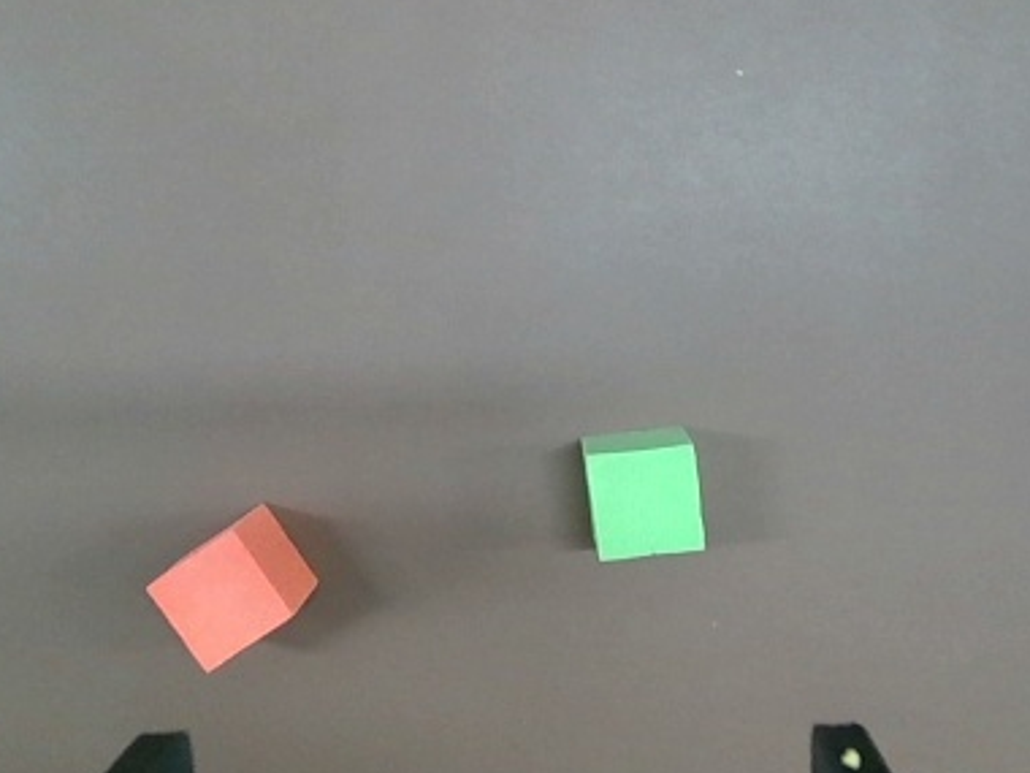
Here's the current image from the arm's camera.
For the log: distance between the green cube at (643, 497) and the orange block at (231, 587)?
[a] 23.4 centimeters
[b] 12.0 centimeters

a

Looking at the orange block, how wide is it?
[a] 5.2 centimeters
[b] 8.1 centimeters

b

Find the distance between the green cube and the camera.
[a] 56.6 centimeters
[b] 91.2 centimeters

a

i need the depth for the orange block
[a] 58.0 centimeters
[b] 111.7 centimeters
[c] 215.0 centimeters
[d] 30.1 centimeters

a

